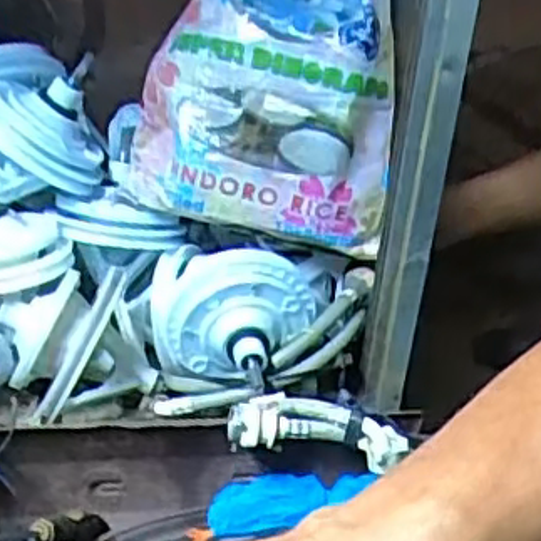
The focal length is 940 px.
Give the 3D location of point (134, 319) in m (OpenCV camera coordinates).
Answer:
(-0.142, 0.052, 0.996)

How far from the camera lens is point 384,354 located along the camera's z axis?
0.95 m

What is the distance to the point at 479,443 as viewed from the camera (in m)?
0.34

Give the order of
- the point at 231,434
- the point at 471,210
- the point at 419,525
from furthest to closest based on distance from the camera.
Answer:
the point at 471,210, the point at 231,434, the point at 419,525

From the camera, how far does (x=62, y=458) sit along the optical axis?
86.1 centimetres

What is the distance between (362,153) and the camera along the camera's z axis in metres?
0.90

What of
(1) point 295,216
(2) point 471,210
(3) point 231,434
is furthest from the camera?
(2) point 471,210

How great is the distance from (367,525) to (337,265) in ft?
2.25

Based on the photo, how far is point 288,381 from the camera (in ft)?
2.92

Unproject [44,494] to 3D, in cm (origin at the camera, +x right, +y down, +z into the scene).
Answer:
(-21.3, 21.1, 87.0)

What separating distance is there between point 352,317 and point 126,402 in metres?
0.25

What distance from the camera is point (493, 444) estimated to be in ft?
1.10

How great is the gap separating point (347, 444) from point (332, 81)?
0.33 meters

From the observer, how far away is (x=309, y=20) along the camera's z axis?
0.89 m

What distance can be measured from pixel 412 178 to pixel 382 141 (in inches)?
3.76

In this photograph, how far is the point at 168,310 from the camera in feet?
3.03

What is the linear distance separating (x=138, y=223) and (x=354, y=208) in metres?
0.22

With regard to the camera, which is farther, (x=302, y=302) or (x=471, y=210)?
(x=471, y=210)

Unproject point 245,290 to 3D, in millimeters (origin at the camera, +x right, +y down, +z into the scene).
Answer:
(-23, 20, 885)

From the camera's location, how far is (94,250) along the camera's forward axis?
0.97 m

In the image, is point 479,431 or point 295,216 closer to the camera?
point 479,431

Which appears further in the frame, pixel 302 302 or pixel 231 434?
pixel 302 302

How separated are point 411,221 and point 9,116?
388 millimetres
